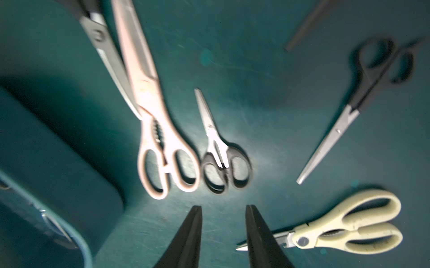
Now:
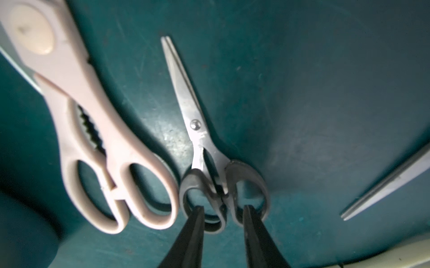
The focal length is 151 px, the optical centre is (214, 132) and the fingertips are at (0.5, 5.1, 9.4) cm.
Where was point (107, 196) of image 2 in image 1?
[160, 170]
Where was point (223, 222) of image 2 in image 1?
[226, 187]
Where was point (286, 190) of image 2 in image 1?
[261, 165]
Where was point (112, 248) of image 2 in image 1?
[154, 216]
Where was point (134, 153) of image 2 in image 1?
[180, 144]
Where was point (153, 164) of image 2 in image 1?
[189, 150]
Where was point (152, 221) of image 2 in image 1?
[184, 187]
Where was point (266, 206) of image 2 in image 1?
[251, 176]
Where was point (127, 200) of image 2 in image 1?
[171, 173]
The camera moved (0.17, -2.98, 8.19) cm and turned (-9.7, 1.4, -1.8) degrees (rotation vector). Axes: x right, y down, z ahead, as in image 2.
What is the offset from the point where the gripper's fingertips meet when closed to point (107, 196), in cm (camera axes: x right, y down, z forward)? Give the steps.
In image 1: (160, 170)
Lens distortion: small
With the camera's turn undone = (160, 170) rotated by (9.7, -1.4, 1.8) degrees = (157, 142)
Parallax in y = 142 - 196 = -54 px
Pixels from centre = 142 - 132 = 10 px
Depth = (focal length * move down - pixels from centre * move ahead) / parallax = (151 * (-2.98) - 10 * 8.19) / (-54) = (-449.98 - 81.9) / (-54) = -531.88 / (-54) = 9.8 cm
Right of the camera: about -7.0 cm
Down from the camera: about 3.9 cm
Offset = (right, down, depth) - fingertips = (-7.0, 3.9, 9.8) - (0.5, 5.1, 9.4) = (-7.5, -1.2, 0.4) cm
Is that point where the fingertips would close? no
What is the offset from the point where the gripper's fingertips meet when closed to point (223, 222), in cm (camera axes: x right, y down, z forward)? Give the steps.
In image 1: (226, 187)
Lens distortion: small
With the camera's turn undone = (226, 187) rotated by (9.7, -1.4, 1.8) degrees = (221, 160)
Parallax in y = 160 - 222 = -62 px
Pixels from centre = 160 - 132 = 28 px
Depth = (focal length * move down - pixels from centre * move ahead) / parallax = (151 * (-2.98) - 28 * 8.19) / (-62) = (-449.98 - 229.32) / (-62) = -679.3 / (-62) = 11.0 cm
Right of the camera: about 0.6 cm
Down from the camera: about 6.1 cm
Offset = (right, down, depth) - fingertips = (0.6, 6.1, 11.0) - (0.5, 5.1, 9.4) = (0.1, 1.0, 1.6) cm
Is that point where the fingertips would close? maybe
